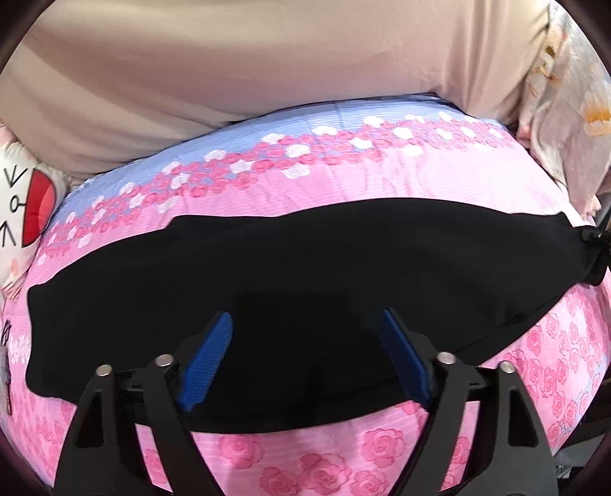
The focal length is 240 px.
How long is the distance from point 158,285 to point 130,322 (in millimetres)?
48

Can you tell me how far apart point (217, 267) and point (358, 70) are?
38.5 centimetres

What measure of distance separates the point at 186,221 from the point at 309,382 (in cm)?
20.1

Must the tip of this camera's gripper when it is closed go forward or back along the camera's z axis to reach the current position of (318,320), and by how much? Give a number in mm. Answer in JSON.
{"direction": "forward", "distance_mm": 34}

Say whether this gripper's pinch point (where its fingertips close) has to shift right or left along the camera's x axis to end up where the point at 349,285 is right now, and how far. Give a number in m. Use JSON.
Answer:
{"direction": "right", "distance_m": 0.035}

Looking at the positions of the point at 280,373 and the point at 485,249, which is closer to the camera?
the point at 280,373

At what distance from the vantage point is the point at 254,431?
0.121 m

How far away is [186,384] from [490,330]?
0.693 feet

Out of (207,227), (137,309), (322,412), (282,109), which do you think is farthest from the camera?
(282,109)

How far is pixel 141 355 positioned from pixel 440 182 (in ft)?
1.273

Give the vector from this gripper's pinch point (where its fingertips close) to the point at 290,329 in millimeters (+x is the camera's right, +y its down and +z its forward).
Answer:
(-10, 23, 31)

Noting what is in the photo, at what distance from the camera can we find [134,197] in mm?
316

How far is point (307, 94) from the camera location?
0.360 meters

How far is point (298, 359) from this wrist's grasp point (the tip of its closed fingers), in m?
0.045

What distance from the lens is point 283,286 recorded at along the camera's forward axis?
0.182 metres

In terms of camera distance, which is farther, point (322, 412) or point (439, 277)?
point (439, 277)

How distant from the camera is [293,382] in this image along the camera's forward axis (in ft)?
0.460

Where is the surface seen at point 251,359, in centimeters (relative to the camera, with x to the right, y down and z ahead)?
(-3.7, 7.8, 15.1)

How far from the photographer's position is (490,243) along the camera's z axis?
0.619 feet

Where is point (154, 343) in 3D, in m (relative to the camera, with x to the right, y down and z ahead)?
(-0.126, 0.080, 0.158)

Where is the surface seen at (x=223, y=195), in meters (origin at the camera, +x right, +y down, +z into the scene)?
(-0.104, -0.069, 0.286)

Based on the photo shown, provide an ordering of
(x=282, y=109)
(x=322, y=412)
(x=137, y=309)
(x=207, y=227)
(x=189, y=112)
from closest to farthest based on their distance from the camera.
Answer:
(x=322, y=412), (x=137, y=309), (x=207, y=227), (x=189, y=112), (x=282, y=109)

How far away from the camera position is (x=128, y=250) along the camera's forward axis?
218 millimetres

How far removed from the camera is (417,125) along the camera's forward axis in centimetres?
36.6

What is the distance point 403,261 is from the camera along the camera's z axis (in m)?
0.185

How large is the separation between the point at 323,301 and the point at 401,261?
0.074m

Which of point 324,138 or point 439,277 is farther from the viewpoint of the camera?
point 324,138
